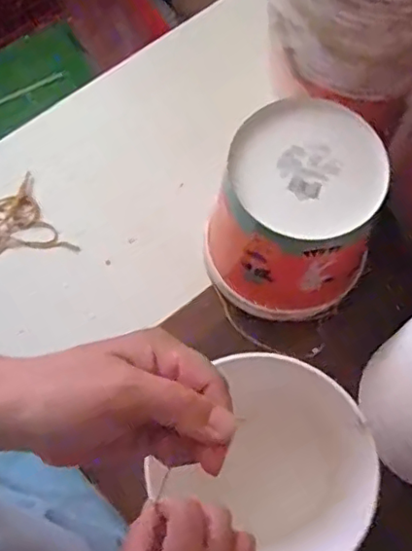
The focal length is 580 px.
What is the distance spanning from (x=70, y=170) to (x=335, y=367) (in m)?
0.360

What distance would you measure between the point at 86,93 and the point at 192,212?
198mm

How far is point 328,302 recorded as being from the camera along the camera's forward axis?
1.862 feet

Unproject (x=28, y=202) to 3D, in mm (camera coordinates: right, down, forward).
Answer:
(-189, -76, 629)

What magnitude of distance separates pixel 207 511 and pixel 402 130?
350 millimetres

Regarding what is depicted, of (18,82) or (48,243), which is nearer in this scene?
(48,243)

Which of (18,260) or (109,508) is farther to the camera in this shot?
(18,260)

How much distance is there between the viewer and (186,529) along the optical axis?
1.159 ft

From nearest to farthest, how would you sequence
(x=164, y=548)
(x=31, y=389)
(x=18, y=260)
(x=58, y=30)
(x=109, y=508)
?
(x=31, y=389) → (x=164, y=548) → (x=109, y=508) → (x=18, y=260) → (x=58, y=30)

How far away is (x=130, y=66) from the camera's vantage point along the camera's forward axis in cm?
70.9

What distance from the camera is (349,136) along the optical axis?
0.491m

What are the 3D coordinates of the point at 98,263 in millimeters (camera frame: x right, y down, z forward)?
(-113, -12, 616)

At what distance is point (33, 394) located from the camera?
10.28 inches

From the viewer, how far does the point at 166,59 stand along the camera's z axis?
71.1 cm

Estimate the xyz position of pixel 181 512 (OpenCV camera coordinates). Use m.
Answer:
(-0.016, 0.154, 0.365)

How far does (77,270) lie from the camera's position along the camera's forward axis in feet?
2.018

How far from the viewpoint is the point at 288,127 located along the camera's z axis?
19.54 inches

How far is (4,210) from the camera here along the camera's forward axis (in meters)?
0.631

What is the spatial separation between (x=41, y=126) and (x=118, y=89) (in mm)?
99

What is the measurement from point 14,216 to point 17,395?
1.307 ft

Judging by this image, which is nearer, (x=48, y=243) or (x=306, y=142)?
(x=306, y=142)

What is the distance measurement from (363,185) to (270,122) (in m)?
0.094

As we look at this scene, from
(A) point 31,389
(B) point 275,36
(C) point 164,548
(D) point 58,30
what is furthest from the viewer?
(D) point 58,30
